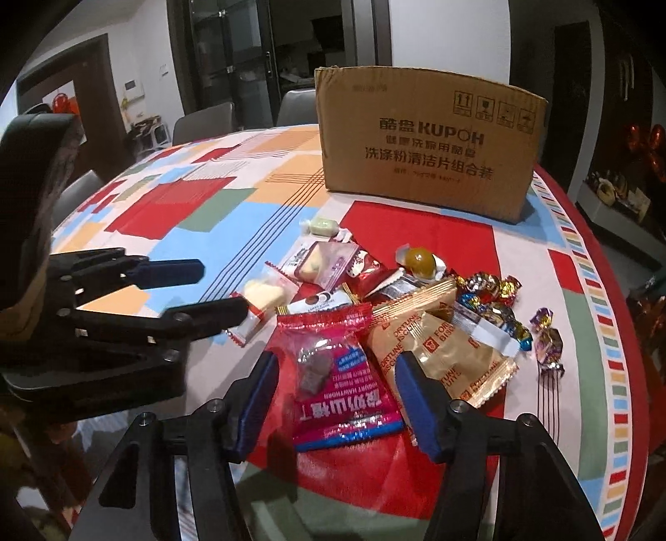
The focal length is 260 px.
Comparing how far the cardboard box at pixel [428, 141] and the point at [365, 498] are from the camera, the farther is the cardboard box at pixel [428, 141].
In the depth comparison of the red packet at pixel [337, 374] and the point at [264, 107], the closer one is the red packet at pixel [337, 374].
From the lens, the point at [268, 364] is about 4.1 inches away.
The direct distance between the point at [476, 227] and the red packet at pixel [337, 374] works out to 8.4 inches.
Relative to the camera, the point at [338, 196] sits at a depth of 11.5 inches.
In this image, the depth of the point at [314, 116] is roughly 25.2 inches.
In the real scene, the cardboard box at pixel [428, 141] and the point at [264, 107] are separated by 66.8 inches, point to point.
